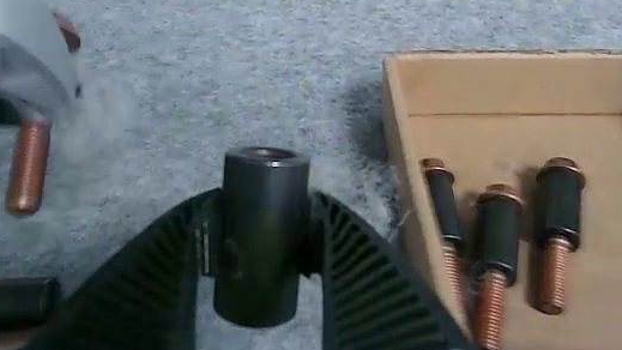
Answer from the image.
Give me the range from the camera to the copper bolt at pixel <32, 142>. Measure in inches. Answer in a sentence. Looking through the camera, the copper bolt at pixel <32, 142> is about 6.2 inches away.
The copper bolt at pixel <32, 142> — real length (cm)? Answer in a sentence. Judging from the image, the copper bolt at pixel <32, 142> is about 2.7 centimeters long.
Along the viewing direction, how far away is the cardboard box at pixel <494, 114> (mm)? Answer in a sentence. In this image, the depth of the cardboard box at pixel <494, 114> is roughly 293 millimeters.
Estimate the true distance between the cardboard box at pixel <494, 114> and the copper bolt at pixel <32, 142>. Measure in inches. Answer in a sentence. From the cardboard box at pixel <494, 114> to the copper bolt at pixel <32, 142> it is 9.0 inches.
